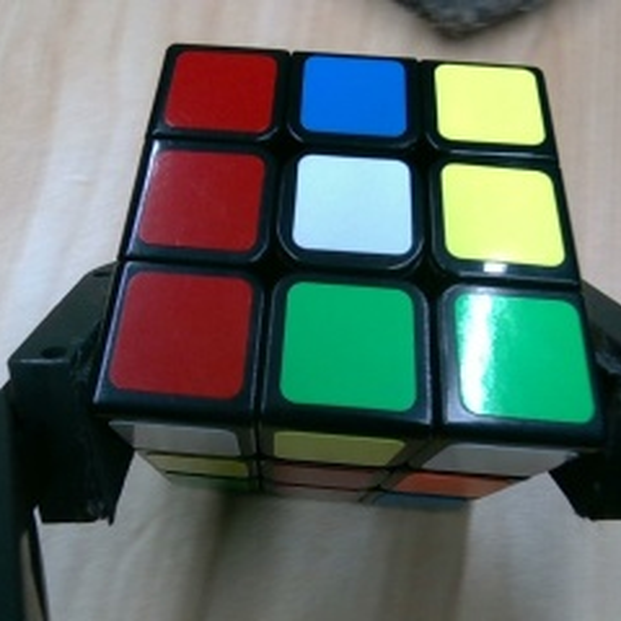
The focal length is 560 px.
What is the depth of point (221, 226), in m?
0.07
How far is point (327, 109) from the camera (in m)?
0.08
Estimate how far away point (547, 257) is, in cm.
7.1
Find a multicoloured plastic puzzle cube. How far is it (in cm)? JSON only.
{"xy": [348, 358], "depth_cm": 6.4}
